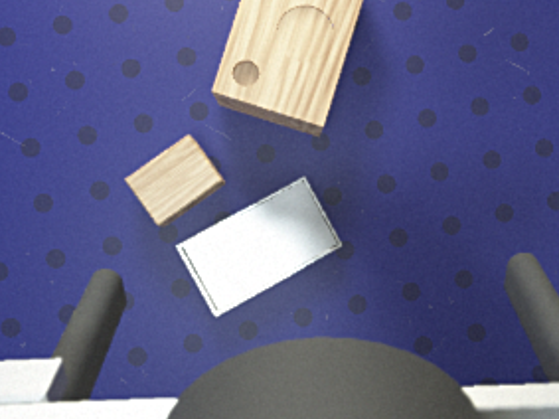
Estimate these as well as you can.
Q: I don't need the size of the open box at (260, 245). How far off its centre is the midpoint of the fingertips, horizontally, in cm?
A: Roughly 3 centimetres
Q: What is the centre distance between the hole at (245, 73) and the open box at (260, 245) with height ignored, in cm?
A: Roughly 13 centimetres
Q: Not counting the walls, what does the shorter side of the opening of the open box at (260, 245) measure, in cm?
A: Roughly 6 centimetres
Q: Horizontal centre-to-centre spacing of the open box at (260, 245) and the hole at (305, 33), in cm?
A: Roughly 16 centimetres
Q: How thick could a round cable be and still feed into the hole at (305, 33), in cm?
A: Roughly 4 centimetres
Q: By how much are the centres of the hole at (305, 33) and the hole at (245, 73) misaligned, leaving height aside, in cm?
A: Roughly 5 centimetres
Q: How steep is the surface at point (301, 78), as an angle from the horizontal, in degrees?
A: Roughly 0 degrees
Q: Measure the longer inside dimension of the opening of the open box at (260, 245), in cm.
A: Roughly 11 centimetres
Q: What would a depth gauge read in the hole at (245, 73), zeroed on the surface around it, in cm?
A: Roughly 1 centimetre
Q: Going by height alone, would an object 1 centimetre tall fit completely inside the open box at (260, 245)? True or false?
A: True
